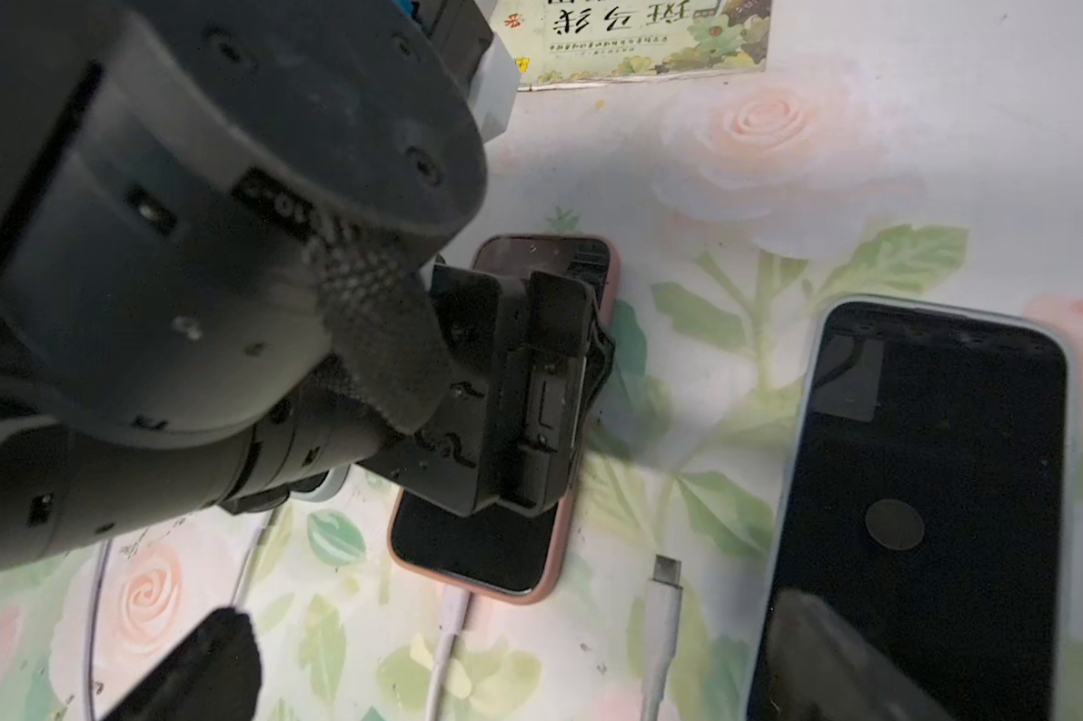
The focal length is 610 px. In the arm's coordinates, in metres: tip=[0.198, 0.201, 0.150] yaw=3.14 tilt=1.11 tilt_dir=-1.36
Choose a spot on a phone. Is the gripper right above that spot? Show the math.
Phone: pixel (922, 527)
Spot straight below the gripper: (660, 681)
Gap right in the image ≈ 0.086 m
Gap up in the image ≈ 0.037 m
Image right, in the arm's axes = (cos(yaw), sin(yaw)) = (cos(3.14), sin(3.14)) = (-1.000, 0.002)
Image up, in the arm's axes = (-sin(yaw), cos(yaw)) = (-0.002, -1.000)
Move = gap right × image right + gap up × image up = 0.086 × (-1.000, 0.002) + 0.037 × (-0.002, -1.000) = (-0.086, -0.037) m
Goal = tip + move = (0.198, 0.201) + (-0.086, -0.037) = (0.112, 0.164) m
Length of the move = √((-0.086)² + (-0.037)²) = 0.094 m
Lined up (within 0.02 m)? 0.094 ≥ 0.02, so no
